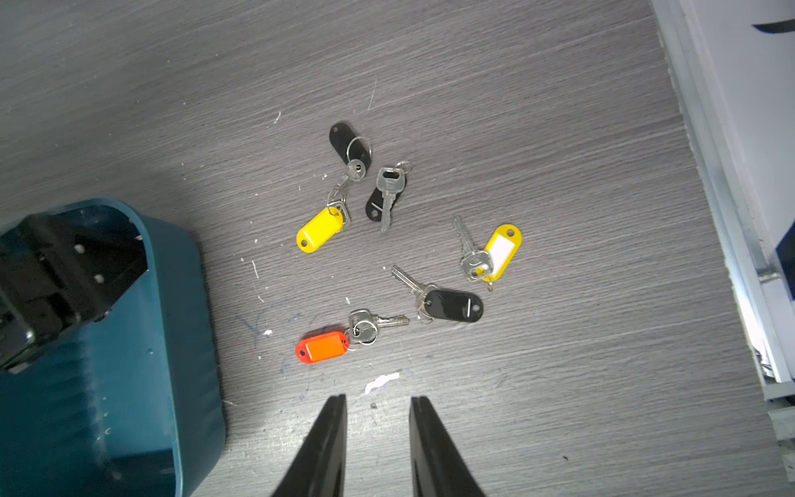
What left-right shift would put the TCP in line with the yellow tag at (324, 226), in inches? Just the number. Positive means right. -2
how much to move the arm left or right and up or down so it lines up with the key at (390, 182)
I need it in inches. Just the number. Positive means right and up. (0, 1)
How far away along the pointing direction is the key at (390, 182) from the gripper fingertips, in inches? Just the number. 7
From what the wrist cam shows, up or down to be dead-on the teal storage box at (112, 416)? down
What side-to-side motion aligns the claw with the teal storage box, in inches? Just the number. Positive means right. -11
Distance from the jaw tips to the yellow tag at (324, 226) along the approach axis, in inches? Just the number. 7
